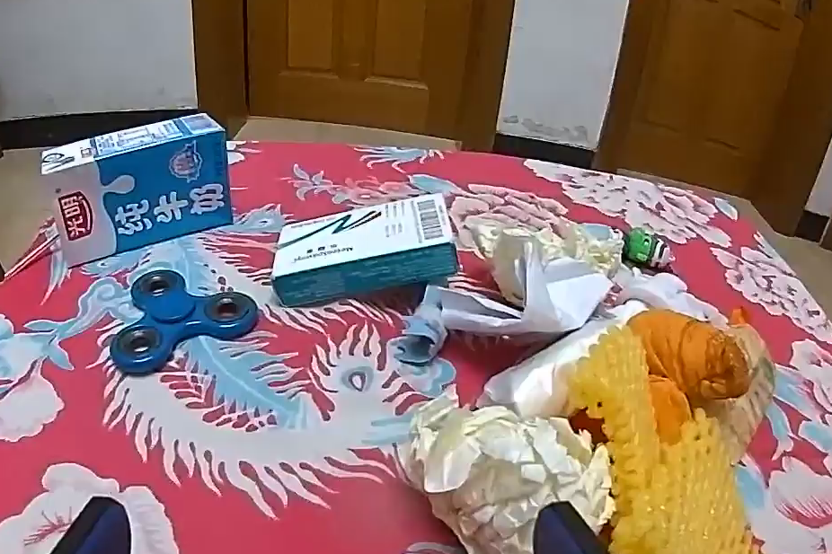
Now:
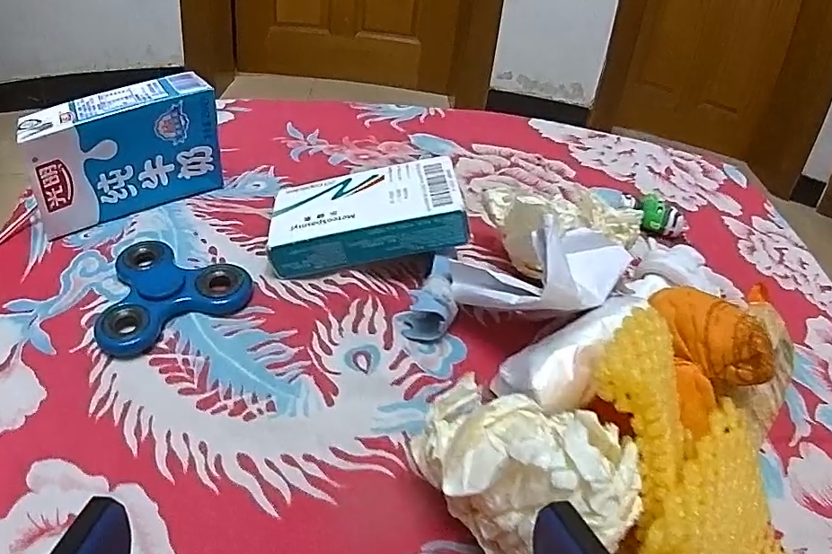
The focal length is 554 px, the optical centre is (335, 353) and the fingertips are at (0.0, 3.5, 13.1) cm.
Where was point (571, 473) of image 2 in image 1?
[539, 467]
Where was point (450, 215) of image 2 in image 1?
[440, 246]
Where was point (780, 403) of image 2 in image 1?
[760, 419]
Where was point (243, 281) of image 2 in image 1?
[248, 308]
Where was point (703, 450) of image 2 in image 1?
[672, 454]
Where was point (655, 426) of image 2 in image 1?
[624, 430]
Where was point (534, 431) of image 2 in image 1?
[507, 433]
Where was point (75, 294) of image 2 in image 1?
[93, 316]
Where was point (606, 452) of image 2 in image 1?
[575, 452]
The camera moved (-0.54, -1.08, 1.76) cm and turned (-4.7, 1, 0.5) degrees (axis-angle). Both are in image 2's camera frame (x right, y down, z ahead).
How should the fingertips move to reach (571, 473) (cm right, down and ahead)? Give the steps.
In image 1: (539, 467)
Lens distortion: noticeable, but triangulation still works here
Without the rotation = (539, 467) rotated by (4.7, -1, -0.5) degrees = (526, 418)
Shift in y = 418 - 473 = -55 px
Pixels from centre = 418 - 353 = 65 px
Depth = (focal length · move down - pixels from centre · move ahead) / shift = (554 · (-1.08) - 65 · 1.76) / (-55) = (-598.32 - 114.4) / (-55) = -712.72 / (-55) = 13.0 cm
Right of the camera ≈ 6.0 cm
Down from the camera ≈ 3.0 cm
Offset = (right, down, depth) - fingertips = (6.0, 3.0, 13.0) - (0.0, 3.5, 13.1) = (6.0, -0.5, -0.1) cm
Between the fingers? no
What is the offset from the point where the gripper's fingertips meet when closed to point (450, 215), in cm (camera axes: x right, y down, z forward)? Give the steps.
In image 1: (440, 246)
Lens distortion: too large to triangulate
Estimated depth ≈ 22.6 cm
Right of the camera ≈ 4.9 cm
Down from the camera ≈ -5.9 cm
Offset = (right, down, depth) - fingertips = (4.9, -5.9, 22.6) - (0.0, 3.5, 13.1) = (4.9, -9.4, 9.5) cm
Between the fingers? no
